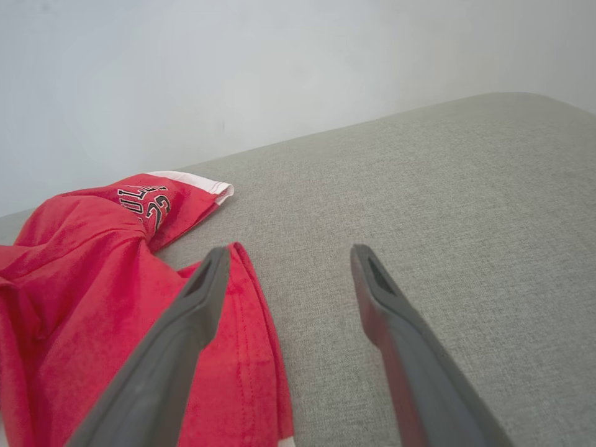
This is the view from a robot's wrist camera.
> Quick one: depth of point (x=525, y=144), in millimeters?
Estimated at 275 mm.
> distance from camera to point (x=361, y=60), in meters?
About 0.522 m.
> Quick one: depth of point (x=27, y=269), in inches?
8.2 in, roughly.
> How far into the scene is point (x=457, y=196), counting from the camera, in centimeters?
Looks like 23.3 cm.
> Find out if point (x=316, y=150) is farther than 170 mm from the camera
Yes
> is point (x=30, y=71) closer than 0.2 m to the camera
No
